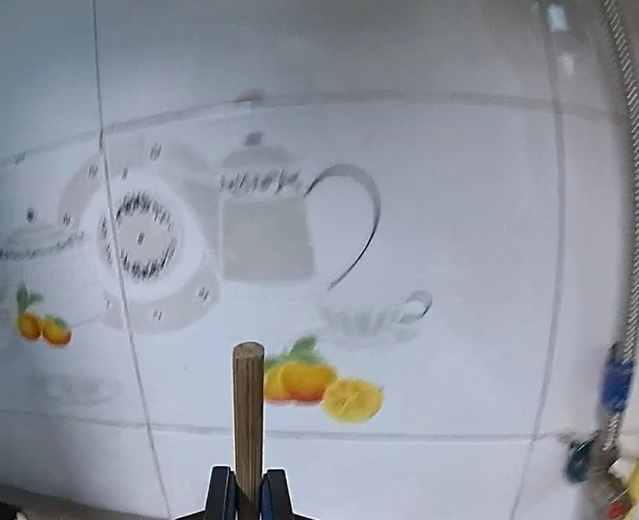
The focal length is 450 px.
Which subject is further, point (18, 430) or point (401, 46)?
point (18, 430)

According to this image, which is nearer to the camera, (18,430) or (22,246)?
(22,246)

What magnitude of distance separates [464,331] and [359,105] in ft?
0.56

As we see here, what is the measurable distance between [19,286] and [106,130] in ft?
0.54

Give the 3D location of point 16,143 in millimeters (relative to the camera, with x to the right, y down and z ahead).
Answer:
(-249, -116, 310)

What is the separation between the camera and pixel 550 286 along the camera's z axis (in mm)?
295

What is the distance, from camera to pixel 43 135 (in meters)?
0.31

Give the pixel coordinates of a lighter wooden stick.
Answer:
(246, 455)

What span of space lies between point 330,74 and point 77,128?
0.20m

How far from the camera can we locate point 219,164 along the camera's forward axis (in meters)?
0.30

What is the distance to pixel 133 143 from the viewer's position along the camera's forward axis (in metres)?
0.30

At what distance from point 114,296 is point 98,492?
22.3 cm

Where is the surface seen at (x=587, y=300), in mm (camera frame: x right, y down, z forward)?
(204, 18, 294)

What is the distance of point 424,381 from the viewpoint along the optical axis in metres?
0.32

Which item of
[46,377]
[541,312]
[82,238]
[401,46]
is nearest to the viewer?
[401,46]

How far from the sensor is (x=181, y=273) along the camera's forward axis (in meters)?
0.32

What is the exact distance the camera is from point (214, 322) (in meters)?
0.32

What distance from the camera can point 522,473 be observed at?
12.70 inches
